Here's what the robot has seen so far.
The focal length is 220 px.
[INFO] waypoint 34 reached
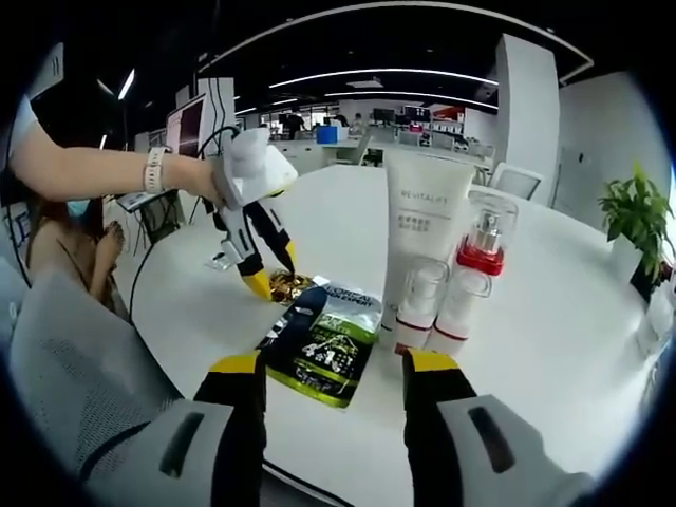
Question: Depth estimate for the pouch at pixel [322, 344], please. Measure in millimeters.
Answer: 220 mm

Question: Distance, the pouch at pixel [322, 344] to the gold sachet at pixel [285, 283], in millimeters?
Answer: 121 mm

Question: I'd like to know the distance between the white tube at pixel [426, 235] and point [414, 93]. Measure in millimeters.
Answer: 5580 mm

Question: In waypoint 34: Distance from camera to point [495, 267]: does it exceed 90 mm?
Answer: yes

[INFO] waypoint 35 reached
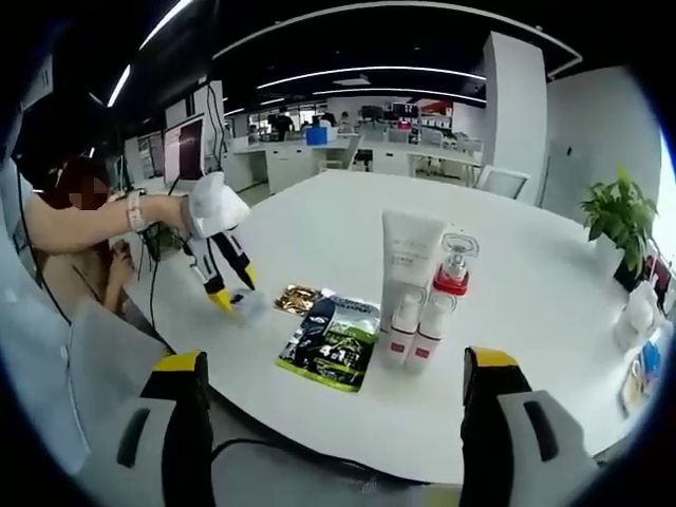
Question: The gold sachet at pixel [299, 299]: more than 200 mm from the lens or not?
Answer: yes

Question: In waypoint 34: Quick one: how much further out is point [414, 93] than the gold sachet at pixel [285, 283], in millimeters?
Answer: 3626 mm

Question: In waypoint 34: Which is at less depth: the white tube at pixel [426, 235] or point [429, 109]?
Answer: the white tube at pixel [426, 235]

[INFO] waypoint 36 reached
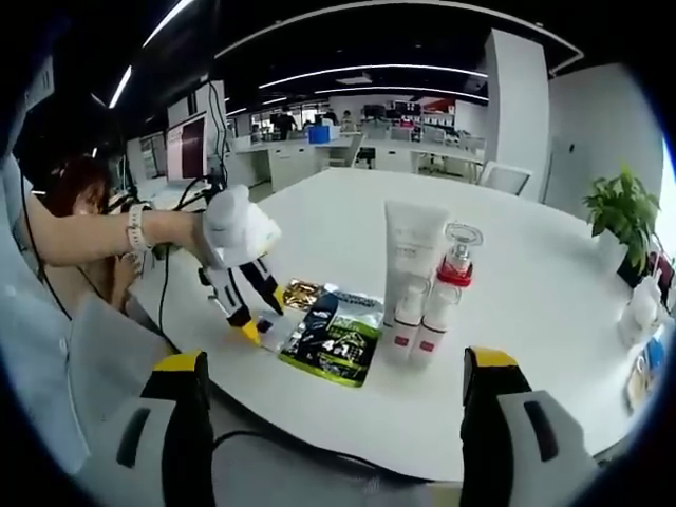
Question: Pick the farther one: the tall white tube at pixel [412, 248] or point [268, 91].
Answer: point [268, 91]

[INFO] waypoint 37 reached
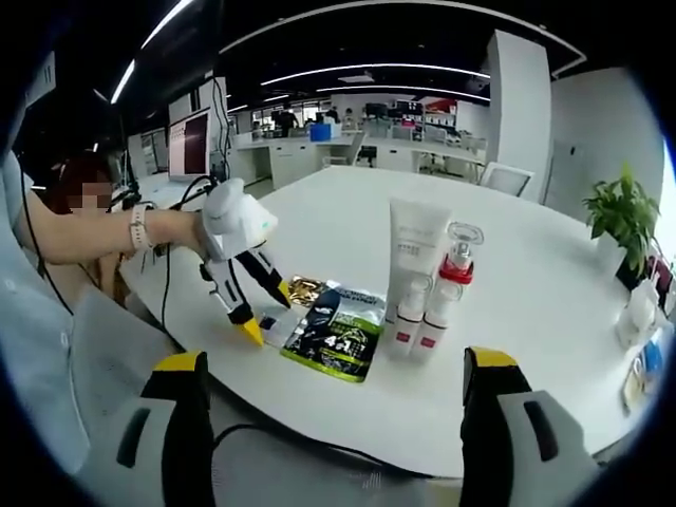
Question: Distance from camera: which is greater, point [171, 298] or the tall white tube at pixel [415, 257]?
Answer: point [171, 298]

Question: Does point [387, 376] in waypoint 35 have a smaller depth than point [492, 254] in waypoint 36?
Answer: yes

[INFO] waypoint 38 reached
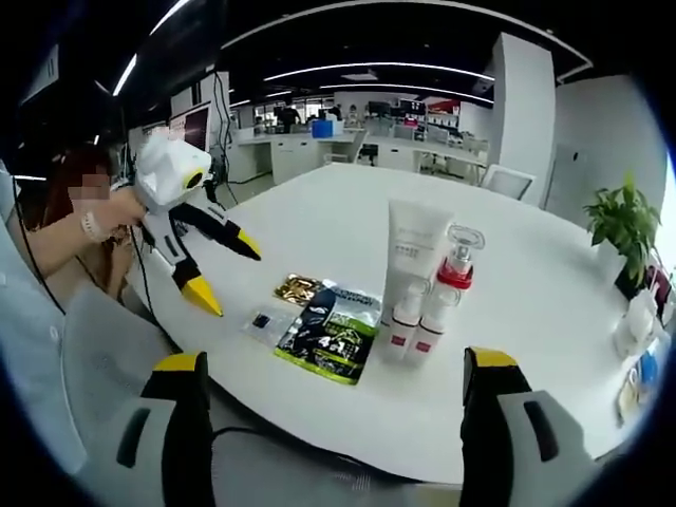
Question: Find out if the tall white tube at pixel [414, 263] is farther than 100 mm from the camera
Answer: yes

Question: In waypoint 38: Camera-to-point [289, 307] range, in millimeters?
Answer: 331 mm

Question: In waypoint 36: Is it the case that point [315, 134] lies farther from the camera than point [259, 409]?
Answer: yes

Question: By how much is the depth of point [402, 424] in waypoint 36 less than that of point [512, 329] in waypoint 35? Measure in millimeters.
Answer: 88 mm

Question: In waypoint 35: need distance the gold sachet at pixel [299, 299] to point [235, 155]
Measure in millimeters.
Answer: 3686 mm

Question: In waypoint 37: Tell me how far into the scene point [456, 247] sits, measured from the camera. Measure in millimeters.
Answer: 194 mm

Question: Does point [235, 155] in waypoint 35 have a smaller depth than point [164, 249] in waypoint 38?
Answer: no

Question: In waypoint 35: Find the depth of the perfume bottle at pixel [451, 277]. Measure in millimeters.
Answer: 198 mm

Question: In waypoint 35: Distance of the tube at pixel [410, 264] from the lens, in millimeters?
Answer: 207 mm

